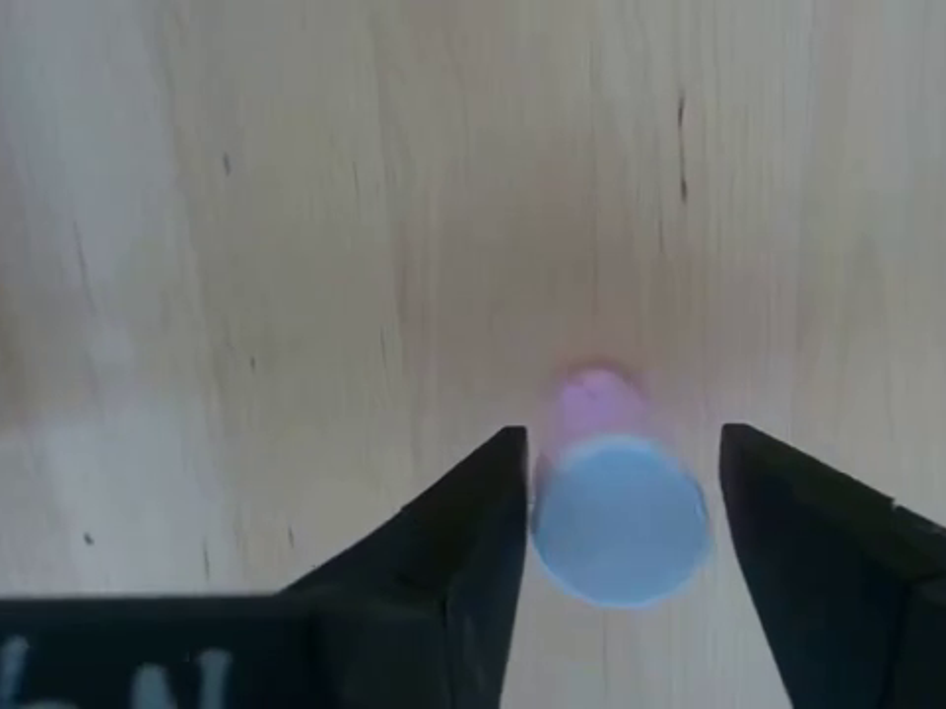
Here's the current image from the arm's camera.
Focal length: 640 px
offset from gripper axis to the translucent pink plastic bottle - Left: 0.3 centimetres, down: 0.1 centimetres.
